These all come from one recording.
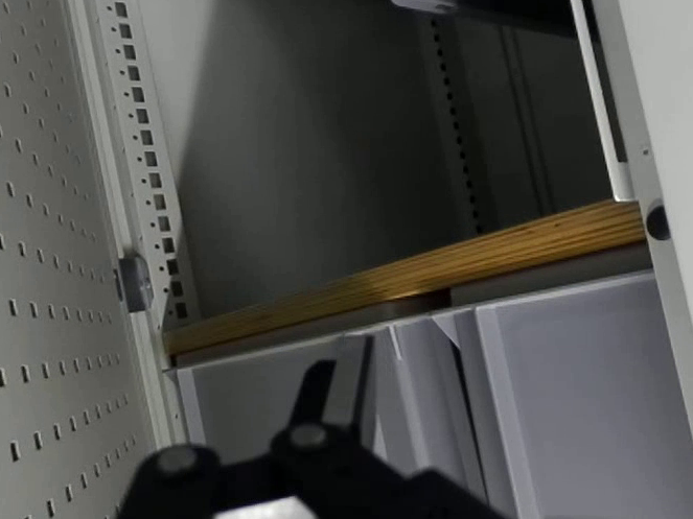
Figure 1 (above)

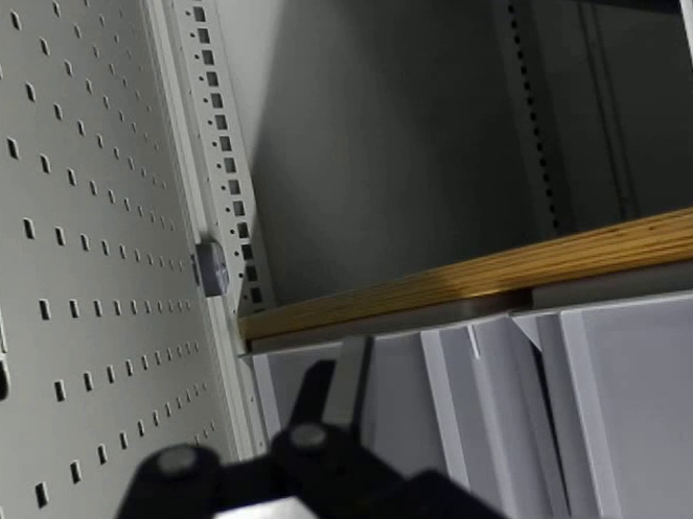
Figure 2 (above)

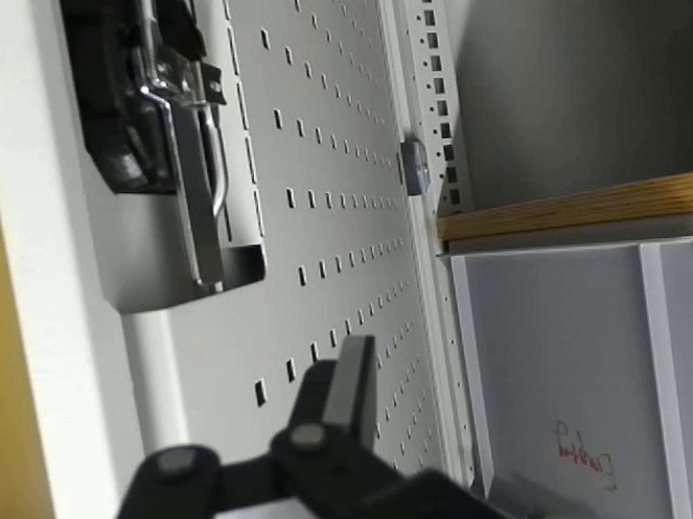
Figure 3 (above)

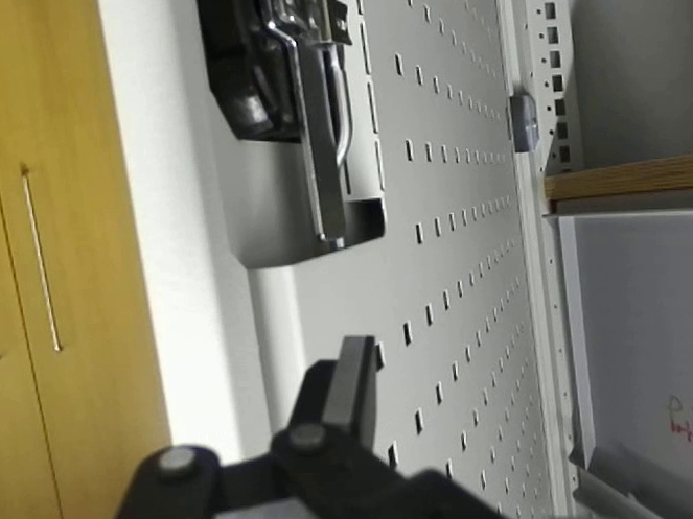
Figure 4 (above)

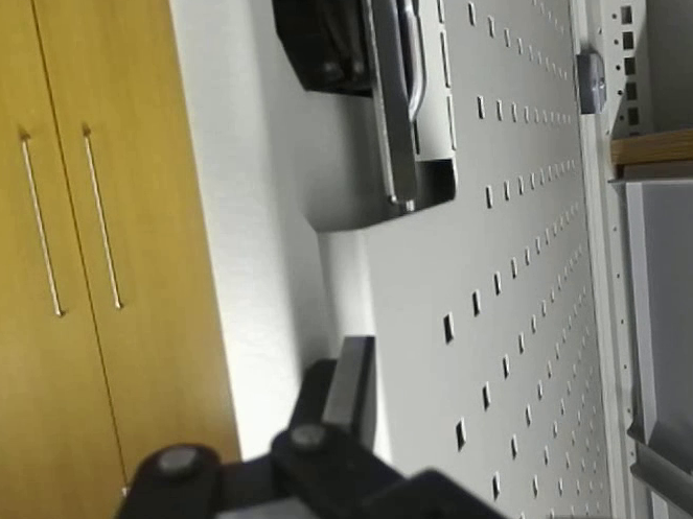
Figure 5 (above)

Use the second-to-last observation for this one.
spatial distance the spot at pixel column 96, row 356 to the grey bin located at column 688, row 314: 105.1 inches
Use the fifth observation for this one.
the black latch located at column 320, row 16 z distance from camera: 7.0 inches
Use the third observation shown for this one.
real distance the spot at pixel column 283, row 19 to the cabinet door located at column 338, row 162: 4.1 inches
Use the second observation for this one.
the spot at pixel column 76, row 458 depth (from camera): 13.9 inches
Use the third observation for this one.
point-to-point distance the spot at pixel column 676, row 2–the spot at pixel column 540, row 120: 11.5 inches
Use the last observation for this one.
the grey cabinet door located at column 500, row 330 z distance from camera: 12.5 inches
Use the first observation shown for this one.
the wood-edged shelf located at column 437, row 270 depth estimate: 18.3 inches
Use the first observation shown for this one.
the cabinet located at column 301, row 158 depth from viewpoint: 39.9 inches
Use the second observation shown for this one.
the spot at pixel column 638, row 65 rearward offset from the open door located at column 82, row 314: 24.7 inches
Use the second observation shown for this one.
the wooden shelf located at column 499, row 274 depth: 17.9 inches
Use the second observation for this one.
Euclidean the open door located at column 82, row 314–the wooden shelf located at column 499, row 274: 9.7 inches
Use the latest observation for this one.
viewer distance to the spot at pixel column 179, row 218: 114.2 inches
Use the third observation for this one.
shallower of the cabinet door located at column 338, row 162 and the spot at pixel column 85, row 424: the spot at pixel column 85, row 424
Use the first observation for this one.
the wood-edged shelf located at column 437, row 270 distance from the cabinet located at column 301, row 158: 22.9 inches
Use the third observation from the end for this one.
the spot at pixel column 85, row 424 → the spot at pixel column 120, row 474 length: 0.6 inches
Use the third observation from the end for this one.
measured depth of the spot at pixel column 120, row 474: 7.2 inches
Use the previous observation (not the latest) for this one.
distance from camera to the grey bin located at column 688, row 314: 20.8 inches
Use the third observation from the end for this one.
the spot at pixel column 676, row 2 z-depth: 37.6 inches
